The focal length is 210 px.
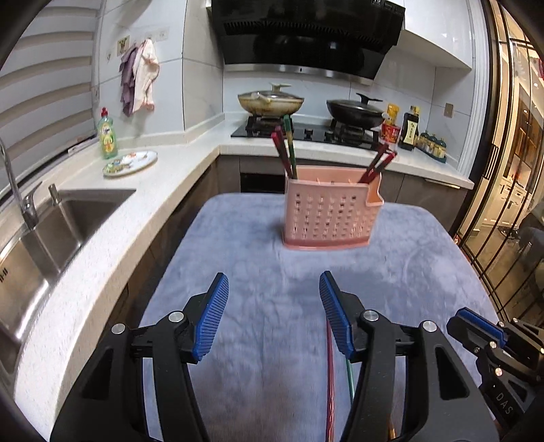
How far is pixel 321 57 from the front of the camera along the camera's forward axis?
872 mm

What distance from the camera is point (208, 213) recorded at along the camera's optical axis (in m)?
0.49

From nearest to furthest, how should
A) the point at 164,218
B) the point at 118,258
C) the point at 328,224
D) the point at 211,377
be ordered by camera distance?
1. the point at 211,377
2. the point at 118,258
3. the point at 328,224
4. the point at 164,218

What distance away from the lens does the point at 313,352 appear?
23.4 cm

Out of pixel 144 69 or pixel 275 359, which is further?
pixel 144 69

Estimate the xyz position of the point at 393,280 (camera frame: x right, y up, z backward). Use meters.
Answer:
(0.224, -0.110, -0.329)

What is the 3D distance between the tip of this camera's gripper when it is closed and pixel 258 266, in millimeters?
235

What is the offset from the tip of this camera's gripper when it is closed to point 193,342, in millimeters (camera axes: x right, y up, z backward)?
(-29, -10, 67)

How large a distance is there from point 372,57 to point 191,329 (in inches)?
52.00

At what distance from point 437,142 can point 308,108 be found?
852 mm

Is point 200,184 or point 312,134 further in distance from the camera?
point 312,134

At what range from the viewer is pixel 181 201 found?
0.48 meters

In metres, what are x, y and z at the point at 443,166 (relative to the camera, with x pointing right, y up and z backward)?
(0.973, 0.311, -0.870)

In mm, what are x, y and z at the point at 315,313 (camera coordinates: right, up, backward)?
(63, -138, -285)

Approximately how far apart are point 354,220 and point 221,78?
1186 millimetres

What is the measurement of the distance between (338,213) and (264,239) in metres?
0.15

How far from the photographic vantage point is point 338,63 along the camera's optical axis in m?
0.89

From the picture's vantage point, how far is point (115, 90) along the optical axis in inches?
22.69

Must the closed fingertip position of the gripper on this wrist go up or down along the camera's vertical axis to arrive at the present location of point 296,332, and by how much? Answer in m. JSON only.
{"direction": "down", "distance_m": 0.120}

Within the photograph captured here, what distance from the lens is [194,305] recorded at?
83mm

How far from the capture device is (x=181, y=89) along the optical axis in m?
0.62

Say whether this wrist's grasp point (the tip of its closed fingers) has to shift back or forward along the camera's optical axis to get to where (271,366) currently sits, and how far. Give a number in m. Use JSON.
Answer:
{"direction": "forward", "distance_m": 0.088}

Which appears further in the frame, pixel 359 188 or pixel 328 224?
pixel 328 224

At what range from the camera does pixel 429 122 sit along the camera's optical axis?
1078 millimetres

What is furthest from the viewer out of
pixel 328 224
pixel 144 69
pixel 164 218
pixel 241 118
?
pixel 241 118

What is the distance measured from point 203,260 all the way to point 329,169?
283 millimetres

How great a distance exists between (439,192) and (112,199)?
129.8 cm
